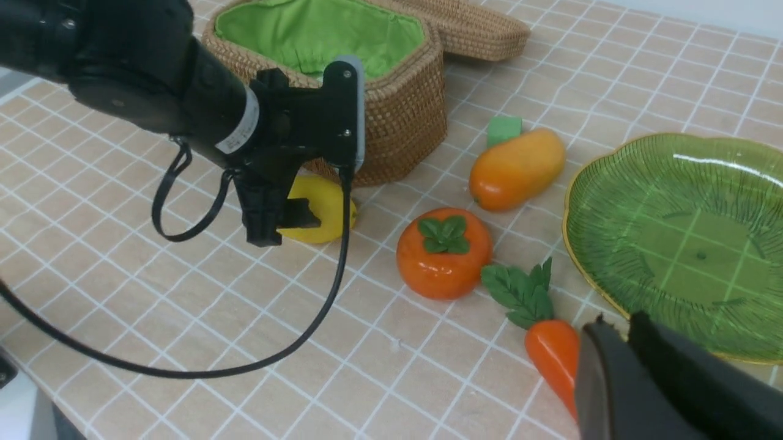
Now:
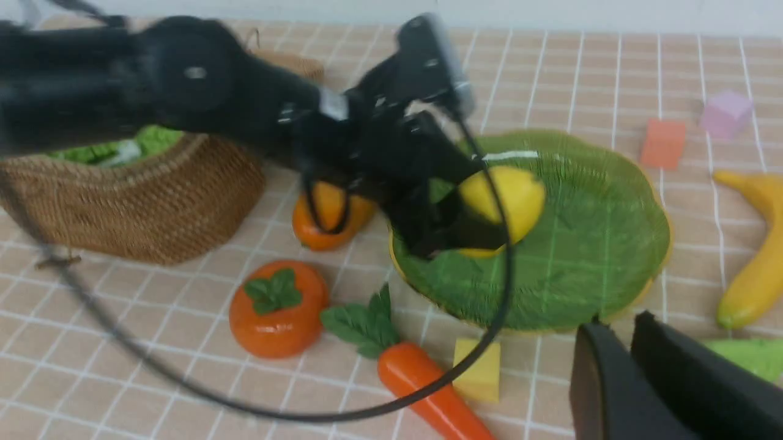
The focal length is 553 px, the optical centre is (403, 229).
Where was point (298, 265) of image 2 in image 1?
[471, 216]
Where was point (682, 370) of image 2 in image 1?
on the gripper
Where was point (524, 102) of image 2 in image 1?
[738, 112]
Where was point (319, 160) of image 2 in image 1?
moved
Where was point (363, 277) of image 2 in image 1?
[524, 246]
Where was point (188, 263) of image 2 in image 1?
[363, 189]
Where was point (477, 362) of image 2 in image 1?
hidden
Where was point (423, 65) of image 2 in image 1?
moved
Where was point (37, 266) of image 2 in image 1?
hidden
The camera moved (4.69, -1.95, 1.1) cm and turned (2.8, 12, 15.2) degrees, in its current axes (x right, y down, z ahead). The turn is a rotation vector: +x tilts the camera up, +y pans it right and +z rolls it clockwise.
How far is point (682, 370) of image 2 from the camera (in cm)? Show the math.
In image 1: it moves with the camera, so can't triangulate
Depth ≈ 9.0 cm
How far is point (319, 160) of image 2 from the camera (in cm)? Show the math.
In image 1: it moved, so can't triangulate
Depth ≈ 32.6 cm
